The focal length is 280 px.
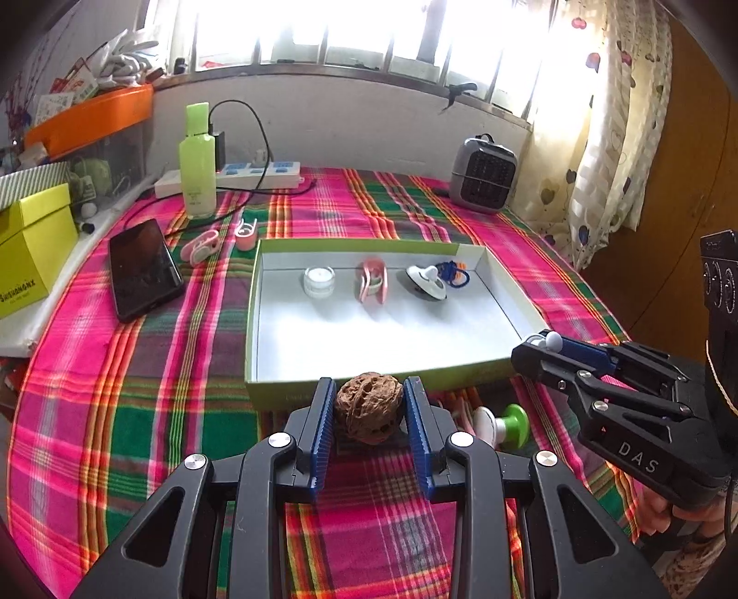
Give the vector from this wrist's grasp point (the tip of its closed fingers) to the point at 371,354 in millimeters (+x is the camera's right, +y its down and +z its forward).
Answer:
(2, -4, 80)

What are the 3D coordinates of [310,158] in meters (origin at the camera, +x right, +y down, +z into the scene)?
(-0.129, -0.341, 0.551)

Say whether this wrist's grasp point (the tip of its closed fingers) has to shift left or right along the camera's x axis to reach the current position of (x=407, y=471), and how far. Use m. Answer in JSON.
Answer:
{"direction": "right", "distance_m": 0.024}

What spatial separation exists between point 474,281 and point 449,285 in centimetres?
3.7

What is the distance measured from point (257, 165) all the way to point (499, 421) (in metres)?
0.481

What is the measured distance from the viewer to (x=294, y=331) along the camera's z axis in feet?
0.697

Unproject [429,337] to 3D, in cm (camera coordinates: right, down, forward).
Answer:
(5.1, 2.0, 23.3)

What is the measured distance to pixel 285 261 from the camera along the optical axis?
0.830 feet

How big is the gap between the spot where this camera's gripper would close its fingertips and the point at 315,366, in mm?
74

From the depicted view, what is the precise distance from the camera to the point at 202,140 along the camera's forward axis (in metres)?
0.250

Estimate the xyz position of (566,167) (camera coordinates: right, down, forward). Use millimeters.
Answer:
(538, -398, 560)

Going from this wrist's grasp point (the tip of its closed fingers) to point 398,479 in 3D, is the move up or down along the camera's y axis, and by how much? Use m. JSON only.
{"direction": "down", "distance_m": 0.065}

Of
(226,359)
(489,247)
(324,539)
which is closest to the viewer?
(324,539)

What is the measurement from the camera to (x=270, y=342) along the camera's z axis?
20.1 cm

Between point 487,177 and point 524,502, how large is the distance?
1.625 ft

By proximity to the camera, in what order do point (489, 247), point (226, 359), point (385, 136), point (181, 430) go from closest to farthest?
point (181, 430) < point (226, 359) < point (489, 247) < point (385, 136)

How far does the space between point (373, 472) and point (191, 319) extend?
0.596 feet

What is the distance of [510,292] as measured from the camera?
263mm

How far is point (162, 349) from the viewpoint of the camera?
177 mm

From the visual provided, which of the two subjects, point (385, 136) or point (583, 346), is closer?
point (583, 346)

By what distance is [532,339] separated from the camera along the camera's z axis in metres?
0.154

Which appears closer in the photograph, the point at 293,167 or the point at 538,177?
the point at 293,167

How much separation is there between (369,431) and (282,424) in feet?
0.269

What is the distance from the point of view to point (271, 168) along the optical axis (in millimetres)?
401

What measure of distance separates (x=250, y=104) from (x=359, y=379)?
605 mm

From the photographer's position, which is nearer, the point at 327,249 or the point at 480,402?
the point at 480,402

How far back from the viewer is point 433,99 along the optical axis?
1.649ft
